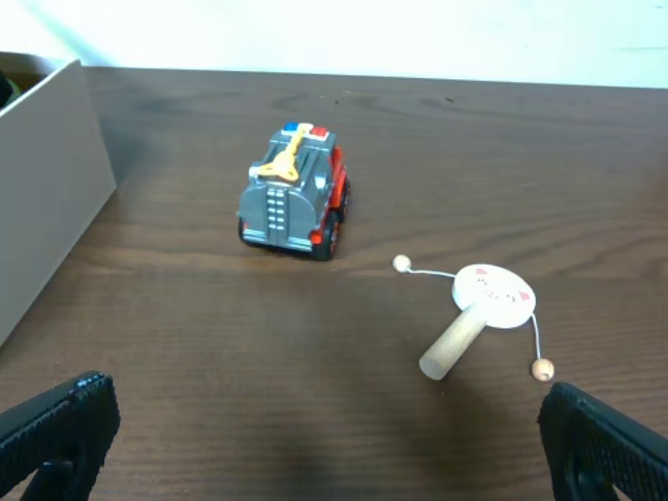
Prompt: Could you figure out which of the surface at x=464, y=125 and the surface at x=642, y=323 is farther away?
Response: the surface at x=464, y=125

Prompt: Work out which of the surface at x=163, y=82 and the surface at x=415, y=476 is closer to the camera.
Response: the surface at x=415, y=476

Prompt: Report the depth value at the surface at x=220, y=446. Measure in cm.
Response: about 20.7 cm

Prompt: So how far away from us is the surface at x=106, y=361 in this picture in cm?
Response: about 23.6 cm

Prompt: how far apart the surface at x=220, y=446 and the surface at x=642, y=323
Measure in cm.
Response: about 25.9 cm

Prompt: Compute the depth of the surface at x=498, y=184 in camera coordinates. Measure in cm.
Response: about 39.2 cm

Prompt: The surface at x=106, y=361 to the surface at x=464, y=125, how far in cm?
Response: about 39.8 cm

